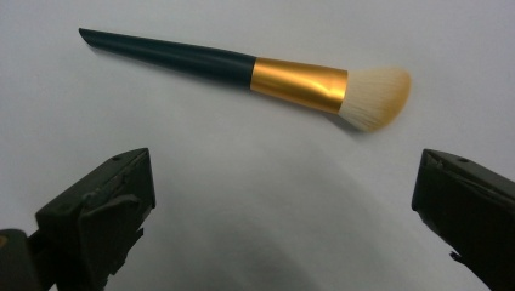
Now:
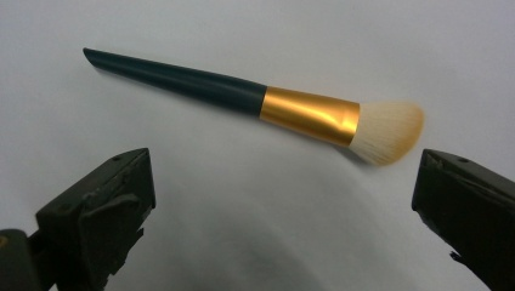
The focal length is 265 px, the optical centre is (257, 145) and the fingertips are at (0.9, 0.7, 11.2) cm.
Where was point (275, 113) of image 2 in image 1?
[265, 82]
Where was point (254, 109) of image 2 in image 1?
[245, 80]
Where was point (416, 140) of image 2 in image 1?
[404, 102]
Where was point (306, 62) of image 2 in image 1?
[295, 35]
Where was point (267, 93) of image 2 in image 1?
[257, 64]
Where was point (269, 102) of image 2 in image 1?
[259, 72]
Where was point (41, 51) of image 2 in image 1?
[39, 33]
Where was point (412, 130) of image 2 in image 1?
[399, 92]
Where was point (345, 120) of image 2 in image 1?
[333, 87]
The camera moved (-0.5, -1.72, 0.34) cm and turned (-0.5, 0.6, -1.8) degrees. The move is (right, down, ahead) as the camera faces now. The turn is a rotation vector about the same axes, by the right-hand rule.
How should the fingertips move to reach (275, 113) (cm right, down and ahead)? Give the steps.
Same point in image 1: (265, 82)
Lens distortion: small
Corrected for the turn = (265, 82) rotated by (0.5, -0.6, 1.8) degrees = (264, 80)
Disparity in y = 80 - 113 = -33 px
Pixels from centre = 80 - 145 = -65 px
Depth = (focal length * move down - pixels from centre * move ahead) / disparity = (265 * (-1.72) - (-65) * 0.34) / (-33) = (-455.8 - (-22.1)) / (-33) = -433.7 / (-33) = 13.1 cm
Right of the camera = (x - centre x) * depth / focal length = (275 - 257) * 13.1 / 265 = 0.9 cm
Down from the camera = (y - centre y) * depth / focal length = (113 - 145) * 13.1 / 265 = -1.6 cm
From the fingertips = (right, down, depth) - fingertips = (0.9, -1.6, 13.1) - (0.9, 0.7, 11.2) = (0.0, -2.3, 1.9) cm
Between the fingers? no
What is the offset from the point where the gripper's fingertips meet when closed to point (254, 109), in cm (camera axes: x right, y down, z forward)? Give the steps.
Same point in image 1: (245, 80)
Lens distortion: small
Corrected for the turn = (245, 80) rotated by (0.5, -0.6, 1.8) degrees = (244, 77)
Disparity in y = 77 - 109 = -32 px
Pixels from centre = 77 - 145 = -68 px
Depth = (focal length * move down - pixels from centre * move ahead) / disparity = (265 * (-1.72) - (-68) * 0.34) / (-32) = (-455.8 - (-23.12)) / (-32) = -432.68 / (-32) = 13.5 cm
Right of the camera = (x - centre x) * depth / focal length = (254 - 257) * 13.5 / 265 = -0.2 cm
Down from the camera = (y - centre y) * depth / focal length = (109 - 145) * 13.5 / 265 = -1.8 cm
From the fingertips = (right, down, depth) - fingertips = (-0.2, -1.8, 13.5) - (0.9, 0.7, 11.2) = (-1.1, -2.5, 2.3) cm
Between the fingers? no
